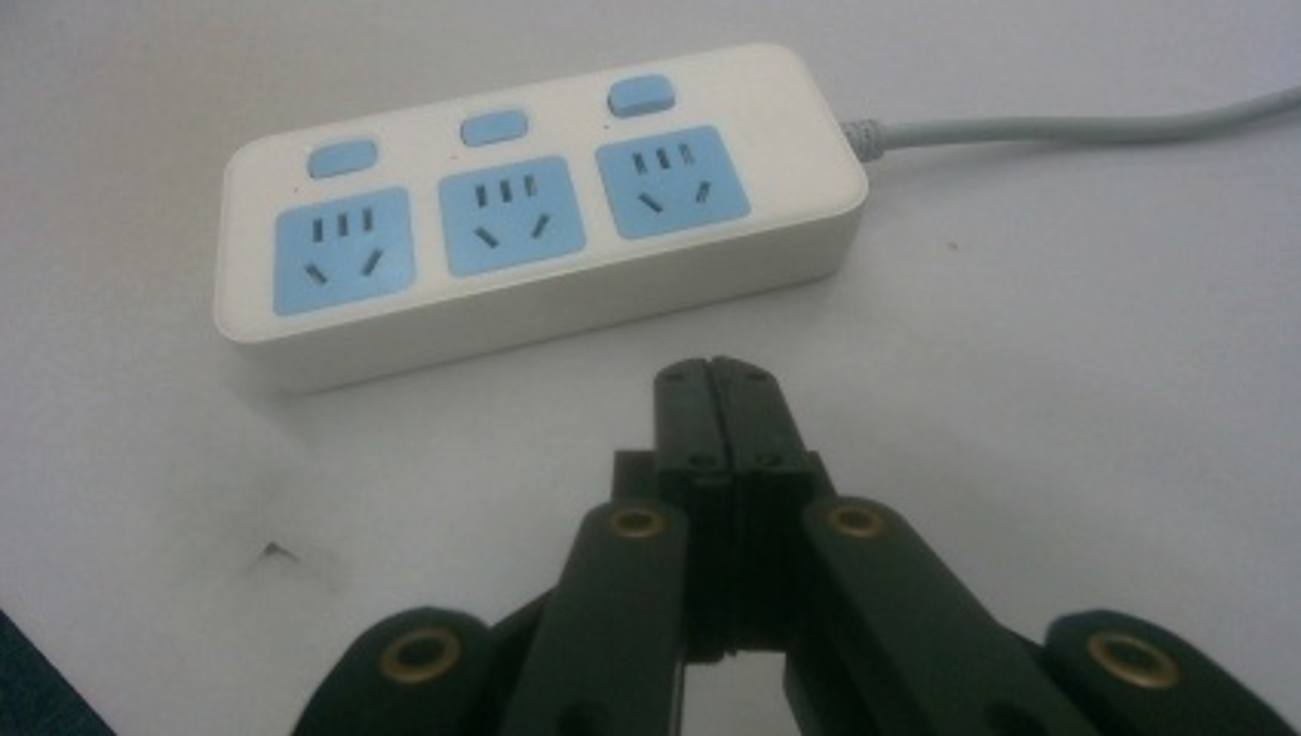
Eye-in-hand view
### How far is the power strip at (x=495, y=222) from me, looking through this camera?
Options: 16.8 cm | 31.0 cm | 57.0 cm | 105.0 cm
16.8 cm

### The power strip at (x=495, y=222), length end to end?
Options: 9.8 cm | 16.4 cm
16.4 cm

